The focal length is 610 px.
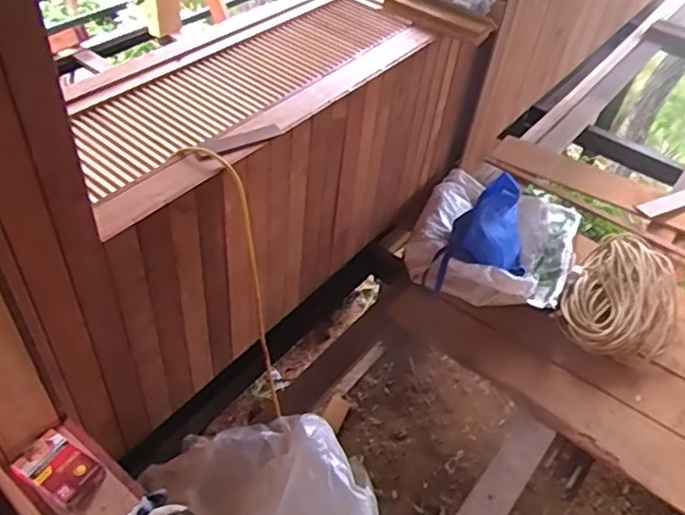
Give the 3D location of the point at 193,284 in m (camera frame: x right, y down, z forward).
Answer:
(-0.317, 0.056, 1.284)

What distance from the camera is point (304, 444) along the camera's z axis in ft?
4.228

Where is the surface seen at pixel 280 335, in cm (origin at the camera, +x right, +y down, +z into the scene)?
(-19.7, 24.9, 193.8)

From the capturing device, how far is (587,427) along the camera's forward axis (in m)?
1.542

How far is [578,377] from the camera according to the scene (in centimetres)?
165.5

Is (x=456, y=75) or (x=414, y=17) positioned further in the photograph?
(x=456, y=75)

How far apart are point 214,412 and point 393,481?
0.952m

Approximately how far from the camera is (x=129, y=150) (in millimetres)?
1721

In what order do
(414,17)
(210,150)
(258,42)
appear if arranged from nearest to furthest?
(210,150) < (414,17) < (258,42)

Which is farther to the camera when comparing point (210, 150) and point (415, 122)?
point (415, 122)

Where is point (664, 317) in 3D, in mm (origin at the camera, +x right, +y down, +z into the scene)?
(898, 168, 1726)

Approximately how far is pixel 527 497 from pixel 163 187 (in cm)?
193.7

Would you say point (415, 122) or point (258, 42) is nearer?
point (415, 122)

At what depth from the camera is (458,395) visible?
2.668m

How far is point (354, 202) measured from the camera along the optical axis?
5.516ft

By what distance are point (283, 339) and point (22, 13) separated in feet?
4.421

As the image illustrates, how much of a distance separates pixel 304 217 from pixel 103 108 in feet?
2.190

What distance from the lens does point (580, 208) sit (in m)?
2.191

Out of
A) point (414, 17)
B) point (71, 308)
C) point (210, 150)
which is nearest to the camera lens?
point (71, 308)

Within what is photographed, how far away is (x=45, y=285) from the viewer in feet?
3.140

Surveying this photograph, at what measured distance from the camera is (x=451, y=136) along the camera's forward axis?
1994 mm

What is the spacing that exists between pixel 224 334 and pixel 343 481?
464mm

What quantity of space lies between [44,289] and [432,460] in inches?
73.62
